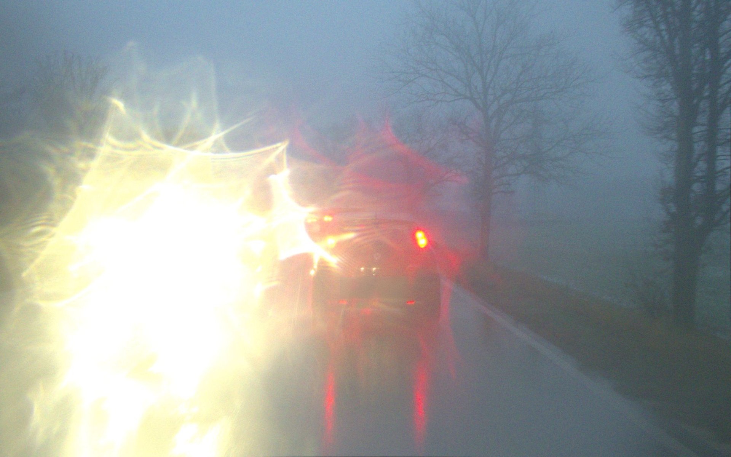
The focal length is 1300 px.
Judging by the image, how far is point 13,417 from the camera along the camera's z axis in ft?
30.4

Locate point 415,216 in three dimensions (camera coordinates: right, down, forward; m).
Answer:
(0.65, -0.09, 15.95)

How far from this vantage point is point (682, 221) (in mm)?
24745

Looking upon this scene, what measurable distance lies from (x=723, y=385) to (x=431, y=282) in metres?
5.86

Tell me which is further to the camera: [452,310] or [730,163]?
[730,163]

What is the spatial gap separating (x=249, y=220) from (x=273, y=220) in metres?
1.15

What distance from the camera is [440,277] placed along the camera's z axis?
15901 mm

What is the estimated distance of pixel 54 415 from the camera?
367 inches

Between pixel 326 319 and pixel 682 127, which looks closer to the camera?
pixel 326 319

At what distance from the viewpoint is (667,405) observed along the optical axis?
403 inches

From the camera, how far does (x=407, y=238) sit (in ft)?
52.3

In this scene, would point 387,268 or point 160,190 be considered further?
point 160,190

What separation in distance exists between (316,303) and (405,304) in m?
1.09

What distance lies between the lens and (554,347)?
14.7m

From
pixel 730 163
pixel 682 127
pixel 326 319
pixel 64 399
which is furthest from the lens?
pixel 730 163

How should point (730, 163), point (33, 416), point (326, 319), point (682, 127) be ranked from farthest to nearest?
point (730, 163), point (682, 127), point (326, 319), point (33, 416)

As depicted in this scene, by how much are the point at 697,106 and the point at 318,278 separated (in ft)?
35.2

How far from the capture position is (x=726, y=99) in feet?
73.7

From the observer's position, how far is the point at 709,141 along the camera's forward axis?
24.4 metres

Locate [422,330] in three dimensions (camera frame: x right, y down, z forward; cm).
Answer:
(72, 129, 1587)

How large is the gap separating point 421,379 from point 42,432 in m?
7.60

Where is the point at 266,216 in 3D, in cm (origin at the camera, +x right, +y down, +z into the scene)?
(-447, -32, 6022)

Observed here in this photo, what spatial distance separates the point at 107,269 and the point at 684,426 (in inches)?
699
